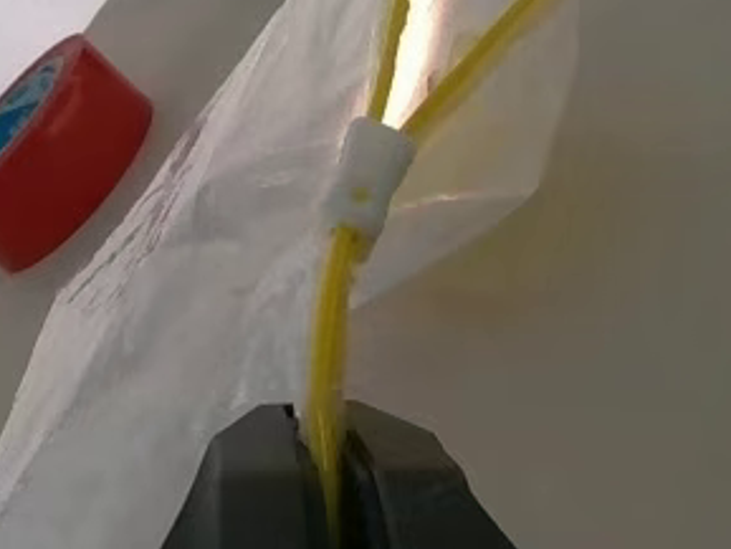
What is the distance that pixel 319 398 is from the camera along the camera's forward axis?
0.09m

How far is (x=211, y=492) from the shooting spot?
74 millimetres

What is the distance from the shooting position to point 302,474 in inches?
3.04

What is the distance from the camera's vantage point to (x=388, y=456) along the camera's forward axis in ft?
0.26

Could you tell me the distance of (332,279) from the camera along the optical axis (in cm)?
9.5

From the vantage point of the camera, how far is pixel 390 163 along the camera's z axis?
9.7cm

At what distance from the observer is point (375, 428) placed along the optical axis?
0.281 ft

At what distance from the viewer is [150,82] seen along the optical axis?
525 mm

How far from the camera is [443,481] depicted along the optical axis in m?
0.08
